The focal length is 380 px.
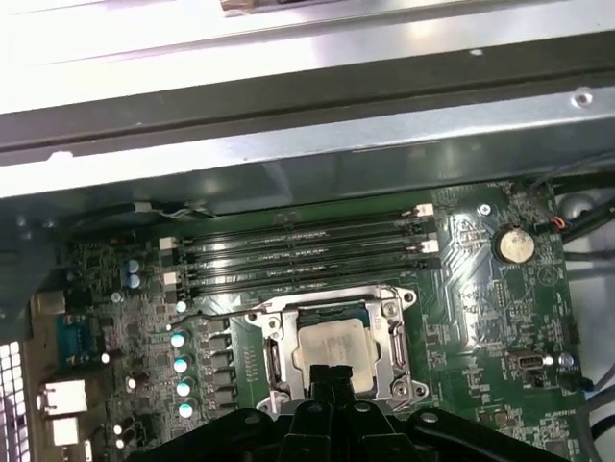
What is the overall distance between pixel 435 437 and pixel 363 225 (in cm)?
14.0

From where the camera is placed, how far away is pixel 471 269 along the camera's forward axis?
0.227 meters

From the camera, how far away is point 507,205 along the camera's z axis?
8.99 inches

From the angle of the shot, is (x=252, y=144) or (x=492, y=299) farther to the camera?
(x=492, y=299)

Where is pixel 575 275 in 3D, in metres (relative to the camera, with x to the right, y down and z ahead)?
(0.171, 0.026, 0.239)

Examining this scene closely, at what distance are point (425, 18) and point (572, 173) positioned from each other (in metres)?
0.141

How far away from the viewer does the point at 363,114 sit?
8.3cm

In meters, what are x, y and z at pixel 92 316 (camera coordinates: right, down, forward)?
(-0.131, 0.050, 0.233)

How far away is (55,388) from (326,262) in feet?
0.536

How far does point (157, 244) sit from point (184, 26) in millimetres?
155

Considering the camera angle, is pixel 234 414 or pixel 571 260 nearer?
pixel 234 414

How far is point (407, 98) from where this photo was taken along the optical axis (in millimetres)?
83

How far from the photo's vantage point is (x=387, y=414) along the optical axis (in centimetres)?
11.3

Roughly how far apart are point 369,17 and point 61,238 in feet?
0.780

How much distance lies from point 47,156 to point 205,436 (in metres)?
0.080

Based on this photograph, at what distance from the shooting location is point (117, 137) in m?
0.084

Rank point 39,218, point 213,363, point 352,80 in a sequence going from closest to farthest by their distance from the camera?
point 352,80
point 39,218
point 213,363

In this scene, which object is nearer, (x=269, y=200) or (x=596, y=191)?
(x=269, y=200)

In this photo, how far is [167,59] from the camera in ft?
0.869

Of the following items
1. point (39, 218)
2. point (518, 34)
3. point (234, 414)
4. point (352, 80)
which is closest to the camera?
point (352, 80)

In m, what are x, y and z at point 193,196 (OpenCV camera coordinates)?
(-0.054, -0.019, 0.186)

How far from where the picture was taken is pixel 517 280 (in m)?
0.226

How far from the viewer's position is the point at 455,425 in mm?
103
